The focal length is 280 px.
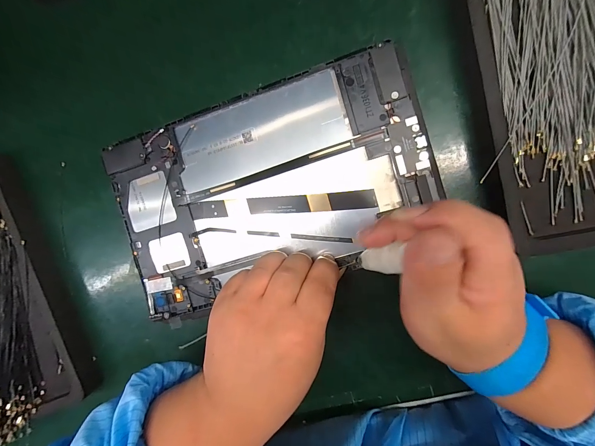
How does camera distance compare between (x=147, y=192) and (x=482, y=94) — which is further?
(x=147, y=192)

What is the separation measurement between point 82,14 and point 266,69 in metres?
0.16

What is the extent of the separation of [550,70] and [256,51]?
0.697 ft

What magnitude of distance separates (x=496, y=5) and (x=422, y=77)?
6.0 cm

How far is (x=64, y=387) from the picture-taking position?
264mm

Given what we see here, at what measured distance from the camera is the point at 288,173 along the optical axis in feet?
0.68

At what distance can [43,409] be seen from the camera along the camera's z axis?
0.27m

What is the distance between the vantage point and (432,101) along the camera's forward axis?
0.22 metres

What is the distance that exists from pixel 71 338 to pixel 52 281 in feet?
0.18

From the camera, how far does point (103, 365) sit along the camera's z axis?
0.27m

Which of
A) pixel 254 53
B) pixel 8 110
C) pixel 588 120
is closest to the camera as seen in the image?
pixel 588 120

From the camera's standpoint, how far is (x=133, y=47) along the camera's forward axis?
0.835ft

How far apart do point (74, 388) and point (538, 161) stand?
16.69 inches

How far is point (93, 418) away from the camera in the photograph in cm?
18.2

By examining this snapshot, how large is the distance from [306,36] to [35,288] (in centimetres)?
32.5

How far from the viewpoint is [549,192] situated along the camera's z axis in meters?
0.20

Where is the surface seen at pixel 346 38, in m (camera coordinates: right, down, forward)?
(0.039, -0.144, 0.220)

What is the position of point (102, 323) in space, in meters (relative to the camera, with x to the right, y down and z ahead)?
(-0.188, 0.096, 0.271)

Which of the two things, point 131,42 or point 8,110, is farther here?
point 8,110

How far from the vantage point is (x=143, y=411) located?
0.571 ft

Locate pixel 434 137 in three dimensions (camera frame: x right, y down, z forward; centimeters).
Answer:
(10.6, -6.6, 21.8)

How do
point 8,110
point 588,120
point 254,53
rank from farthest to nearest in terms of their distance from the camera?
1. point 8,110
2. point 254,53
3. point 588,120

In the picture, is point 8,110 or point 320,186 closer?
point 320,186
